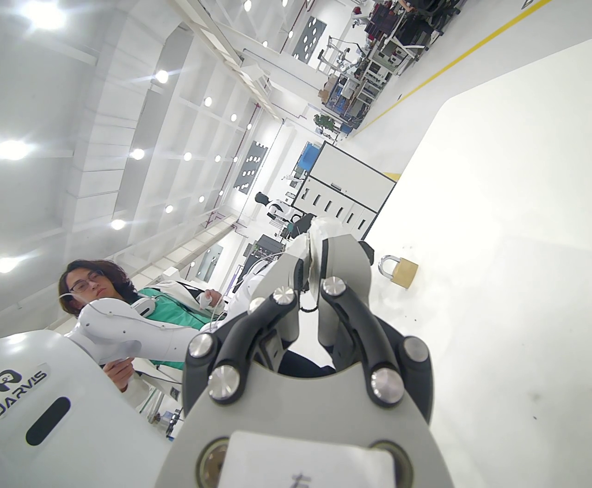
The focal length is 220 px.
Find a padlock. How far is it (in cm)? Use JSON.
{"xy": [402, 271], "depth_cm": 37.0}
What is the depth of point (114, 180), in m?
3.595
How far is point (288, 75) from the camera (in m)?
4.997
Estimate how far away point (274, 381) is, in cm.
6.0
